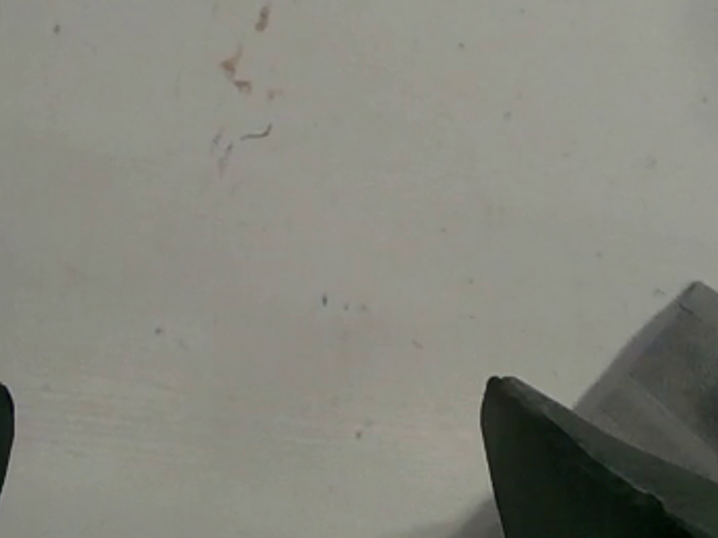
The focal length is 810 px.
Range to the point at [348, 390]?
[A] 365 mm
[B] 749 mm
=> [A] 365 mm
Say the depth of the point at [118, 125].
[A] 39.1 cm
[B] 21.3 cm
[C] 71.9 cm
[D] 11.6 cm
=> [A] 39.1 cm
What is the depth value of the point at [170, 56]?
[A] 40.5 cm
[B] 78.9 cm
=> [A] 40.5 cm
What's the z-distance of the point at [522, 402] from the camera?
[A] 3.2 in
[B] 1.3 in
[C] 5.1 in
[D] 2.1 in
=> [C] 5.1 in
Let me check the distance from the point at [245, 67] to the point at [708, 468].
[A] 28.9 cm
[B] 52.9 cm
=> [A] 28.9 cm
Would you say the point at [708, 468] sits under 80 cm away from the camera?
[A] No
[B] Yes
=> [B] Yes
